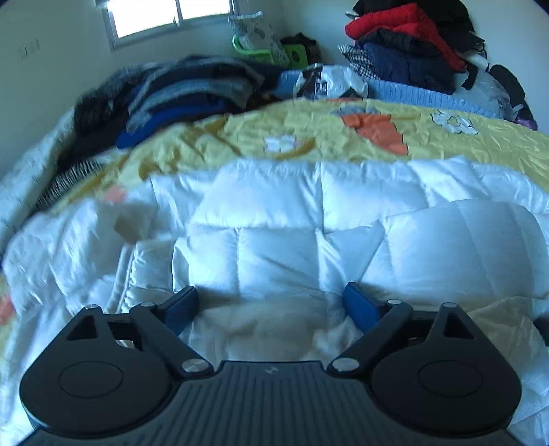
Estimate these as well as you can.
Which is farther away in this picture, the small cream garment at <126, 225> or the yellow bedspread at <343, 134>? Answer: the yellow bedspread
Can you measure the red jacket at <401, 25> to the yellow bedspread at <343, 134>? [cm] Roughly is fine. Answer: 119 cm
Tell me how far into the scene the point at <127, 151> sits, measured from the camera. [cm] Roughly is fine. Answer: 46 cm
